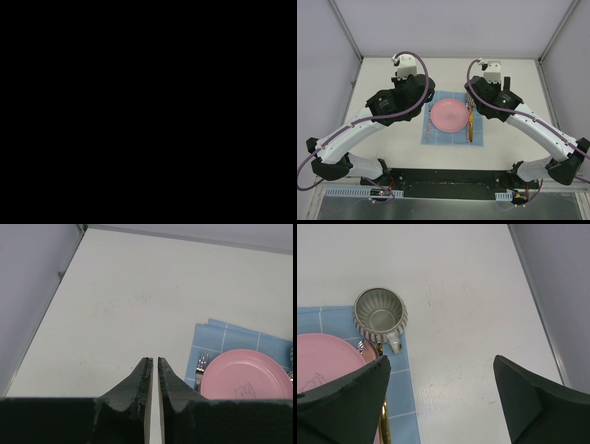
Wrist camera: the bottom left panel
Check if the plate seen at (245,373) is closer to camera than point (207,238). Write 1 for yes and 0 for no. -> 1
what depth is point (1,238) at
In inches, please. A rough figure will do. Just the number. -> 19
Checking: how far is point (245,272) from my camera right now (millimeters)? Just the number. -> 577
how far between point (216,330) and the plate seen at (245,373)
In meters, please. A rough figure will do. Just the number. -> 0.12
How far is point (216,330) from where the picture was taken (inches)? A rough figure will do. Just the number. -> 21
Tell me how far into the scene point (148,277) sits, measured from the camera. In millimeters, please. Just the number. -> 614
